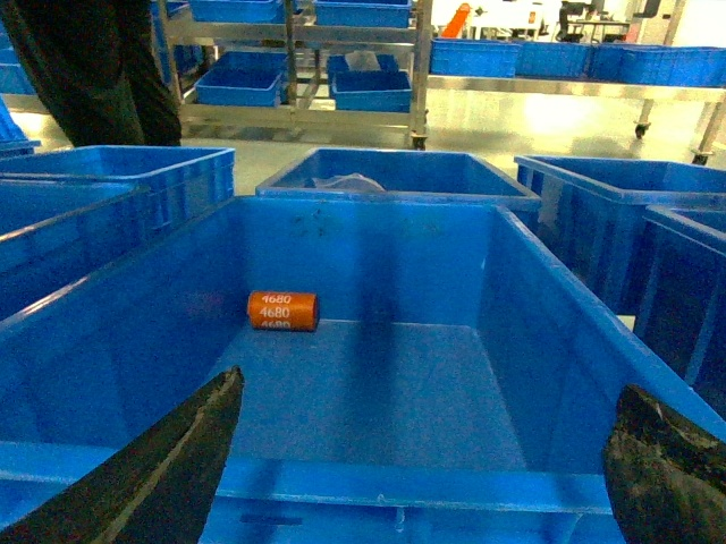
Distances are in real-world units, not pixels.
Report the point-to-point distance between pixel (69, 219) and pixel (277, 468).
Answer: approx 38.4 cm
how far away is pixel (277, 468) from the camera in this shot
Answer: Approximately 15.2 cm.
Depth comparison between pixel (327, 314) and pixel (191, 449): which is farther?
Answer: Pixel (327, 314) is the more distant one.
